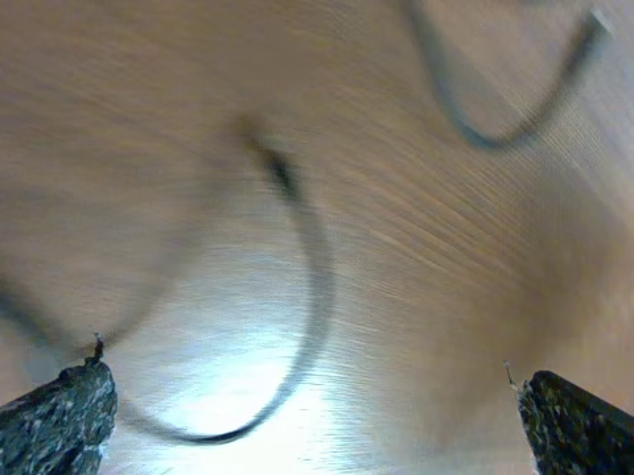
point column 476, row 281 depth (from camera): 27.9 cm.
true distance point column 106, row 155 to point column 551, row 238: 30.0 cm.
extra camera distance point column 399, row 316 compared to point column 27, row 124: 12.0 cm.
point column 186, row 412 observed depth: 19.1 cm.
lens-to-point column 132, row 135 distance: 14.4 cm.
